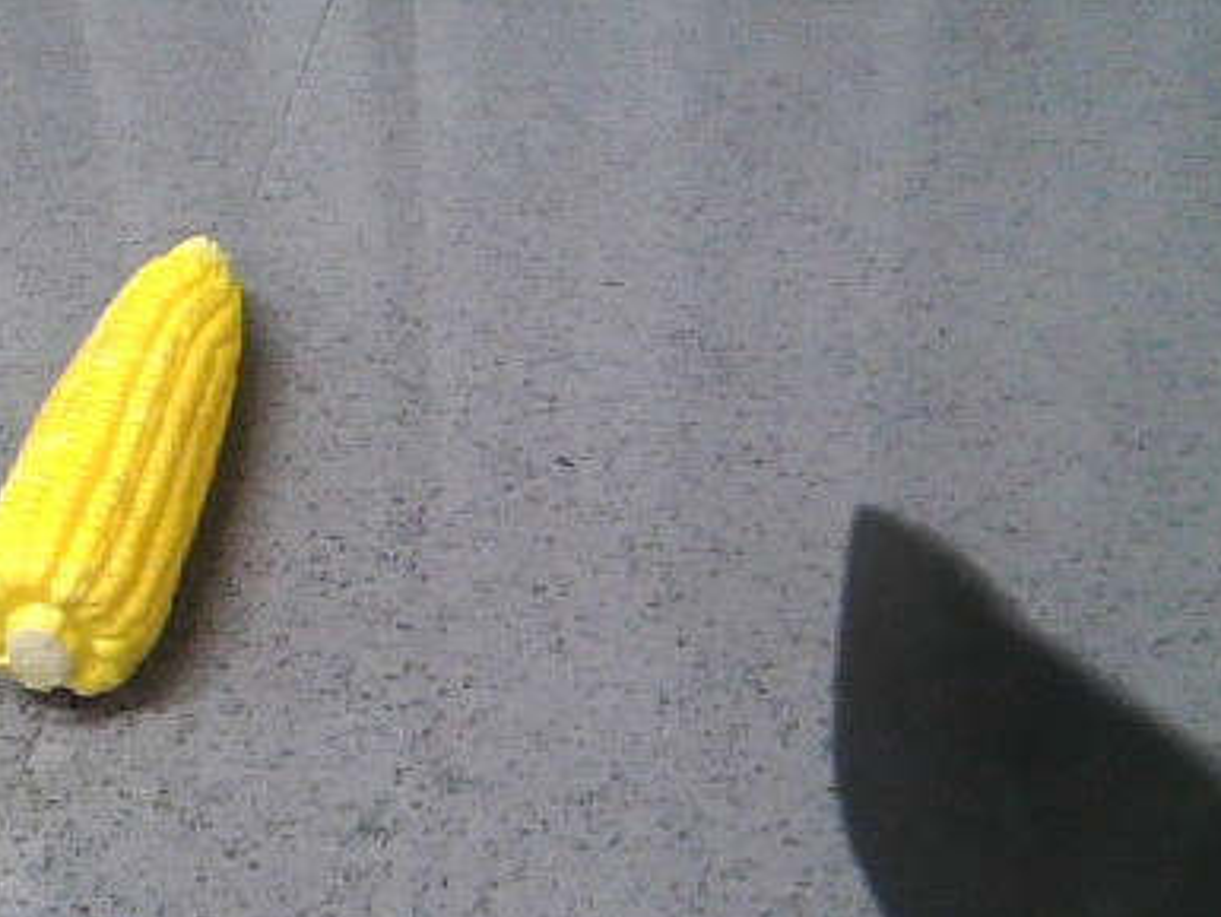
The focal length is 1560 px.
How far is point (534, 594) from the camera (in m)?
0.41
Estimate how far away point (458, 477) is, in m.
0.45
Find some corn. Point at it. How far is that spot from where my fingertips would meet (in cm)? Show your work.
Where the fingertips would meet: at (426, 690), depth ≈ 11.7 cm
Corn: at (84, 544), depth ≈ 36.3 cm
Ahead = object depth − fingertip depth = 36.3 − 11.7 = 24.6 cm
Right of the fingertips ≈ -7.3 cm
Down from the fingertips ≈ 3.4 cm
Straight-line distance = √(ahead² + right² + down²) = √(24.6² + (-7.3)² + 3.4²) = 25.9 cm
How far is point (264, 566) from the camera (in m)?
0.42
